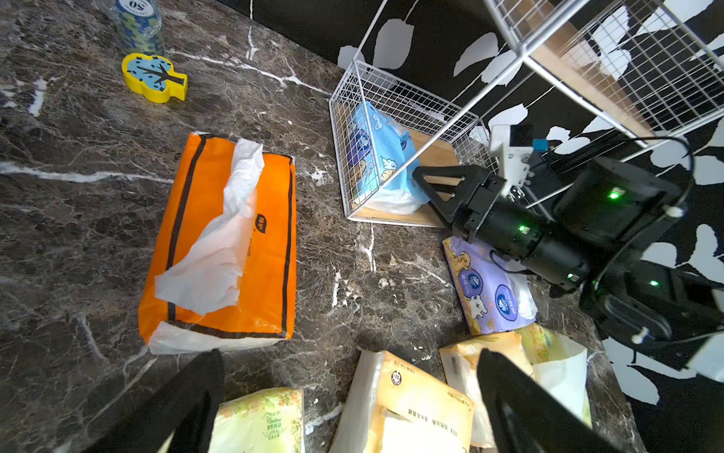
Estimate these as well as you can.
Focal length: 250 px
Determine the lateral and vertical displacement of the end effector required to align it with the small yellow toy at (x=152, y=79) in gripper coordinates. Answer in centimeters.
left by 21.3 cm / up by 9.1 cm

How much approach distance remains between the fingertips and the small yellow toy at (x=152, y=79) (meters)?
approximately 0.237 m

